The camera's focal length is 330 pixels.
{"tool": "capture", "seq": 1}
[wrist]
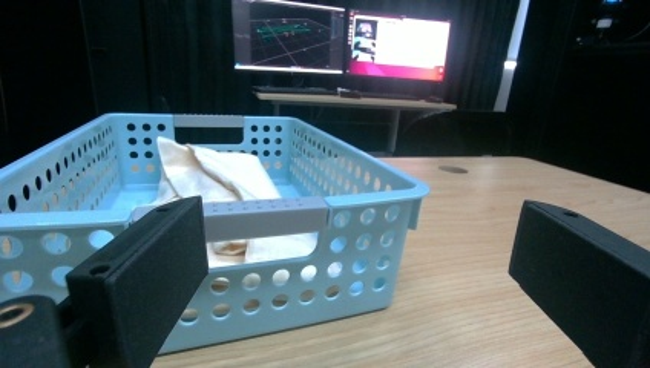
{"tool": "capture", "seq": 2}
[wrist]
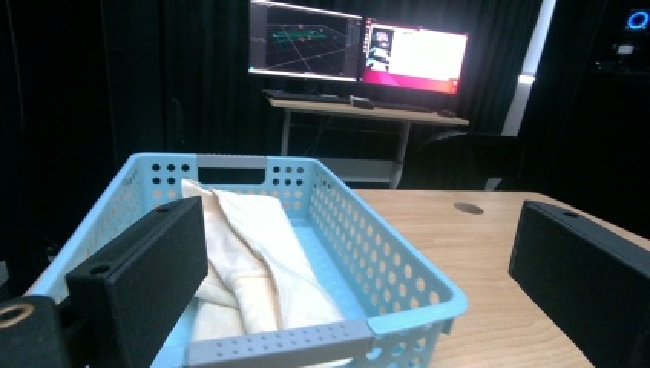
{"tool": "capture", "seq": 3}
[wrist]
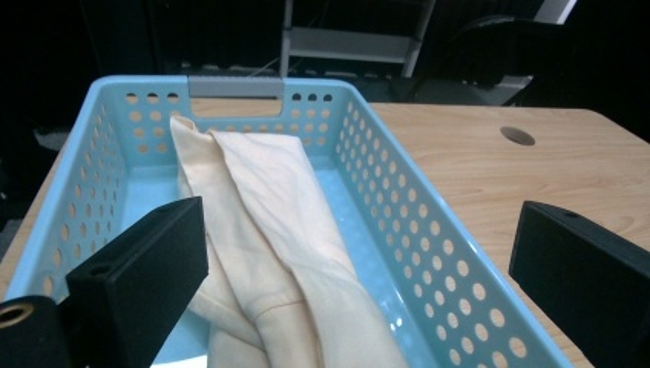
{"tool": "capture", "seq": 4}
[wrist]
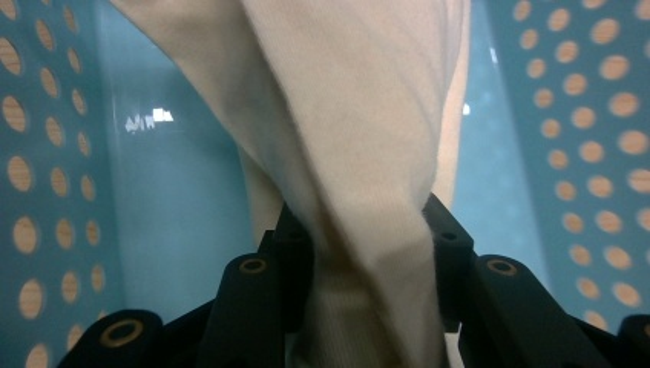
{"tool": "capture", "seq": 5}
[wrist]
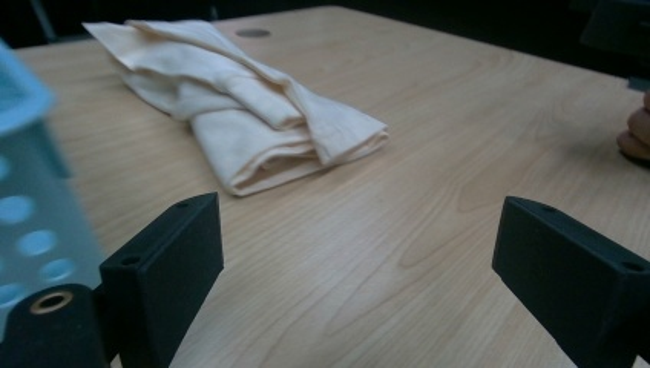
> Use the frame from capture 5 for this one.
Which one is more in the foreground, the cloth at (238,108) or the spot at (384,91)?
The cloth at (238,108) sits closer.
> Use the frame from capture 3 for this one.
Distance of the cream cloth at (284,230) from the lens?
Roughly 21.7 cm from the viewpoint.
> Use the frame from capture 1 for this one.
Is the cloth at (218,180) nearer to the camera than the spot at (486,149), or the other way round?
That would be the cloth at (218,180).
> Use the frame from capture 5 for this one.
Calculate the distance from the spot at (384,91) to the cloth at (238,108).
Straight line: 16.6 cm.
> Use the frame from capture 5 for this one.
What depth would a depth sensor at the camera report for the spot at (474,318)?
14.0 cm from the camera.
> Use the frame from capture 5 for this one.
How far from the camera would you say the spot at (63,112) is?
The spot at (63,112) sits about 26.5 cm away.
